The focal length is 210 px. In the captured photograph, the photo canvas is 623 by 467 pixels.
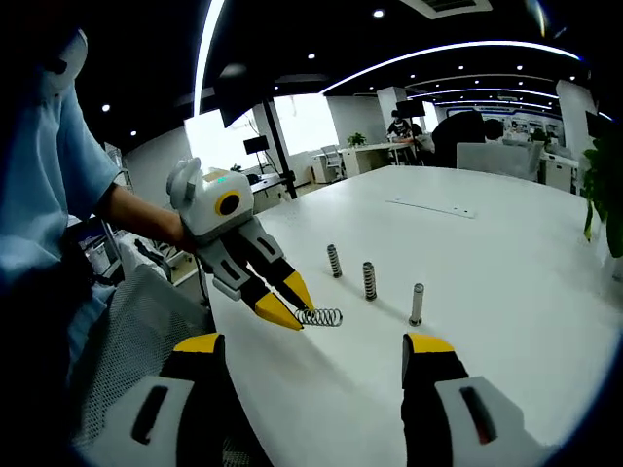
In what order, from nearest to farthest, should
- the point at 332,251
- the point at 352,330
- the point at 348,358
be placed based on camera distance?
the point at 348,358 < the point at 352,330 < the point at 332,251

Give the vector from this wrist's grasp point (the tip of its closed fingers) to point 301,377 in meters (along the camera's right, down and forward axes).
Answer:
(-0.019, 0.089, 0.065)

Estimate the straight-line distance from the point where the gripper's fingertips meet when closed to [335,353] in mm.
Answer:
112

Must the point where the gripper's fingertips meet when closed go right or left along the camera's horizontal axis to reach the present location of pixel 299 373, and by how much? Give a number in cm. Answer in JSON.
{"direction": "left", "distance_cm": 2.2}

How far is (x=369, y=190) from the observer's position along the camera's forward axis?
0.78 metres

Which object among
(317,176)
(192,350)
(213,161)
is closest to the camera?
(192,350)

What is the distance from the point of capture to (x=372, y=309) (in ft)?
0.85

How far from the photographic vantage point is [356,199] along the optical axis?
708 mm

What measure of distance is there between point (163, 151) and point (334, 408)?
4.93m

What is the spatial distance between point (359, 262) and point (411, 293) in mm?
124

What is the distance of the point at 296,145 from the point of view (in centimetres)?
455.4

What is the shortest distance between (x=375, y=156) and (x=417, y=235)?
3.91 m

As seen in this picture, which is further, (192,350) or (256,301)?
(256,301)

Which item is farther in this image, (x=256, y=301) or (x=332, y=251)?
(x=332, y=251)

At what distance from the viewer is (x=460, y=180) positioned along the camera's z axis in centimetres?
66.4

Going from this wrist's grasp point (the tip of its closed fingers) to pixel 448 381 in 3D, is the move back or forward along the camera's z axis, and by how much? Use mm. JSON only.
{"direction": "back", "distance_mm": 75}

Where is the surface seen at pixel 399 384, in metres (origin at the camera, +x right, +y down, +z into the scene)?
(0.083, 0.142, 0.153)

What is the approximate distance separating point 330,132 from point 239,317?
17.783 feet

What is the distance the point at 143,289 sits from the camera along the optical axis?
0.23 meters

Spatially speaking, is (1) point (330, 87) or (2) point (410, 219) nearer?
(2) point (410, 219)

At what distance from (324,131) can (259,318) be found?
5.34m

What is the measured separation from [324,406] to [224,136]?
4749mm

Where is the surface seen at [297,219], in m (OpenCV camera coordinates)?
(-0.058, -0.071, 0.666)

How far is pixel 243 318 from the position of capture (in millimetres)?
300

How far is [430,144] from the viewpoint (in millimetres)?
3201

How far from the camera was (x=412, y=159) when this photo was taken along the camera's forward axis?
3.56 metres

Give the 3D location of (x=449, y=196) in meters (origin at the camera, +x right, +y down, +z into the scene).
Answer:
(0.429, -0.144, 0.546)
